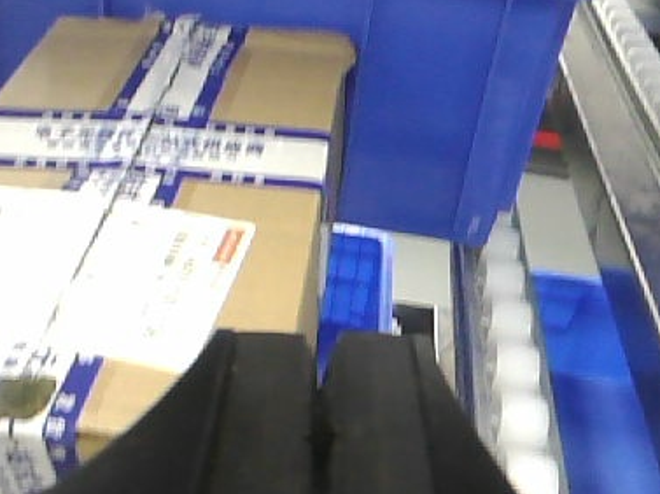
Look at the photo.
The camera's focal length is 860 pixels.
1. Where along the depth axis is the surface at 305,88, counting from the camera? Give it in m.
Roughly 0.387 m from the viewpoint.
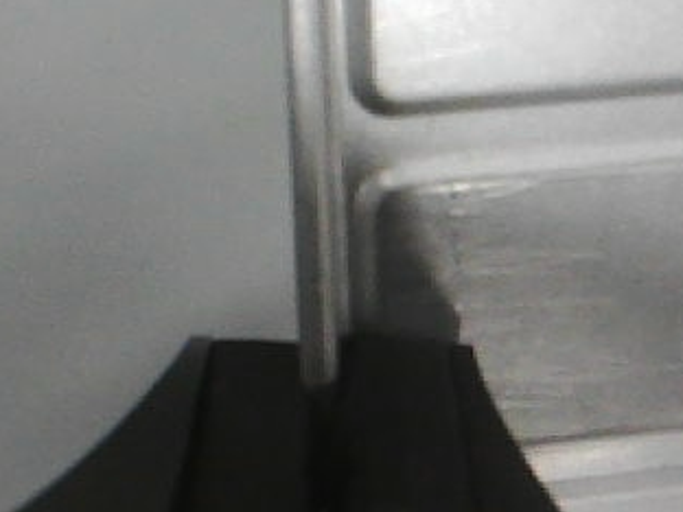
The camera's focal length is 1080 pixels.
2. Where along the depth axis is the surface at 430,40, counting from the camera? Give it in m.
Roughly 0.114 m from the viewpoint.
